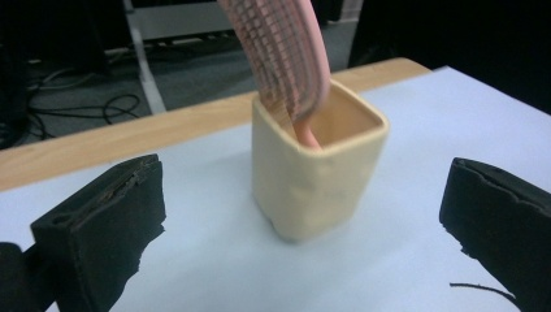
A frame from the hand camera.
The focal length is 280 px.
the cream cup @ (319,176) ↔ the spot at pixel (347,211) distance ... 7.9 centimetres
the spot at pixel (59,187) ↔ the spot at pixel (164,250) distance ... 13.3 centimetres
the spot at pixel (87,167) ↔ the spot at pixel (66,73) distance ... 168.2 centimetres
